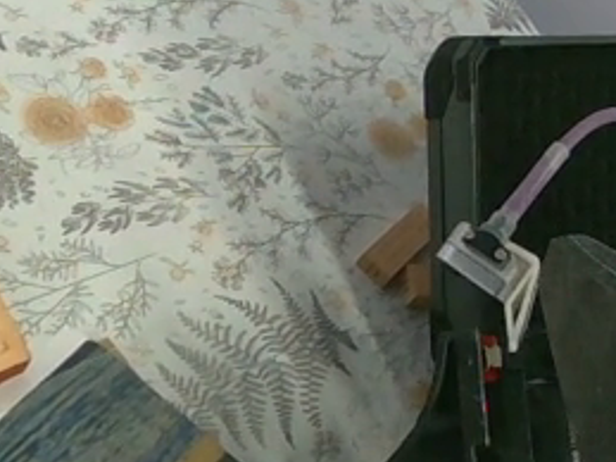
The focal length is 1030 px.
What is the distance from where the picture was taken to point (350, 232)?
70.9cm

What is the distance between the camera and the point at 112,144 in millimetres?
657

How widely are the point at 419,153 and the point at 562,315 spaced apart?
2.134 feet

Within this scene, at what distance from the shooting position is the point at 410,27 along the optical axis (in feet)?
2.87

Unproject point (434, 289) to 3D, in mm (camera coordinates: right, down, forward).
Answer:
(76, 34, 637)

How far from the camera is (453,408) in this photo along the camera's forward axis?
0.46 metres

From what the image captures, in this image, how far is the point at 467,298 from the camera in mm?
525

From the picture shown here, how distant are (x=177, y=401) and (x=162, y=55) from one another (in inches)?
10.30

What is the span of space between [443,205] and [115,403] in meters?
0.22

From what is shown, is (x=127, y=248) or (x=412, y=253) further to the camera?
(x=412, y=253)

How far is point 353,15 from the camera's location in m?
0.85

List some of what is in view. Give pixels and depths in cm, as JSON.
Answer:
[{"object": "small wooden block", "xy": [400, 246], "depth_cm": 70.8}]

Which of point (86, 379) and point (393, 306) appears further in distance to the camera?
point (393, 306)

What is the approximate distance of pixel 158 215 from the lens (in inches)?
25.33

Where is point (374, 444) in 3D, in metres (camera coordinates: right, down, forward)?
(0.038, 0.124, 0.624)

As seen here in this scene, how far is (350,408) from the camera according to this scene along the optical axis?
63.1 cm

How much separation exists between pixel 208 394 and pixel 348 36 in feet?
1.17

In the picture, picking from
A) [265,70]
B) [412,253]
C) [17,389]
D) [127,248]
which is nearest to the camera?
[17,389]
